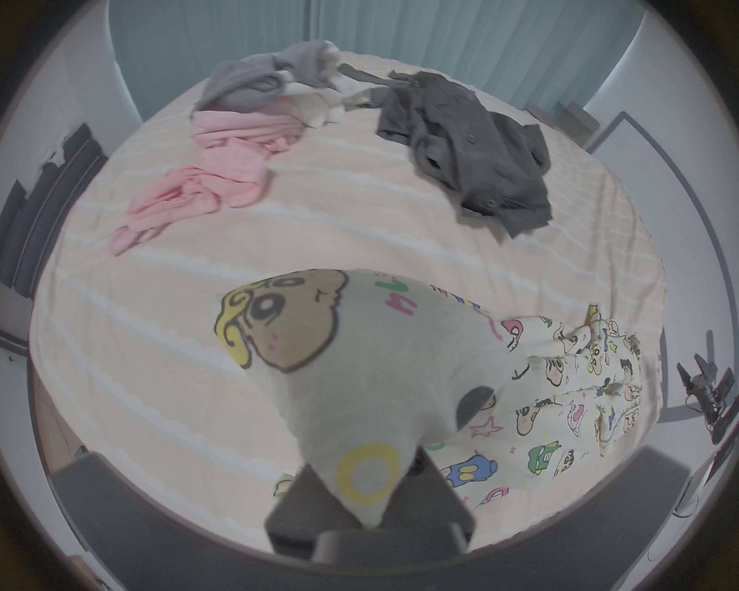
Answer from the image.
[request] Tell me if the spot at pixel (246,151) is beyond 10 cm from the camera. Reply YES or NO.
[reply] YES
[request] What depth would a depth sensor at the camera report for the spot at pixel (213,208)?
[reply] approx. 17.4 cm
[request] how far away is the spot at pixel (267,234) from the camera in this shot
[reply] approx. 17.9 cm
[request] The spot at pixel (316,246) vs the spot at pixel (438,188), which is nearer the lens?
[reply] the spot at pixel (316,246)
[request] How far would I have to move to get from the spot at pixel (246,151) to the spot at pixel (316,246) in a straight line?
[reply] approx. 14.7 cm
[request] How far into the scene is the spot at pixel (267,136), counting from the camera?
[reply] approx. 19.4 cm
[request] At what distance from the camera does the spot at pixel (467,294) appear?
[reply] approx. 19.0 cm
